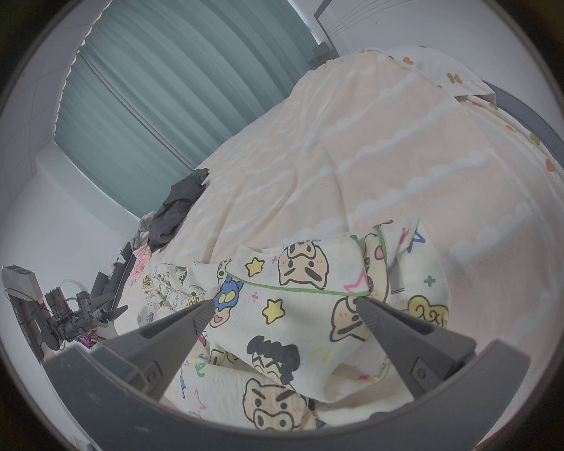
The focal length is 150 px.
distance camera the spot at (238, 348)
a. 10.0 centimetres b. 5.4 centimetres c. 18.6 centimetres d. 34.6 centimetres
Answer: a. 10.0 centimetres
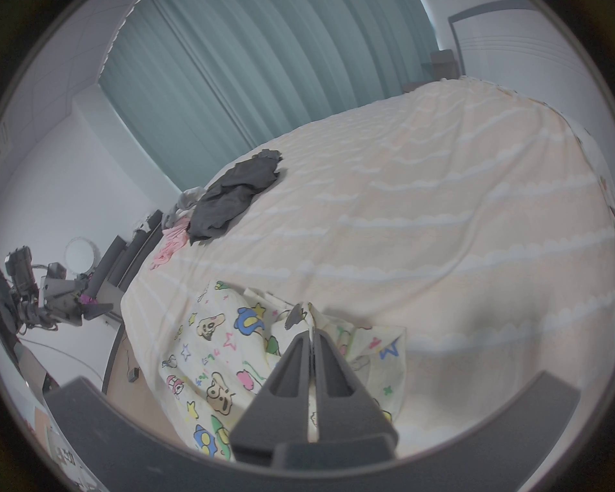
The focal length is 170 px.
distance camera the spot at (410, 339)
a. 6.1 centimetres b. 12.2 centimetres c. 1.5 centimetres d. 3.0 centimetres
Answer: b. 12.2 centimetres
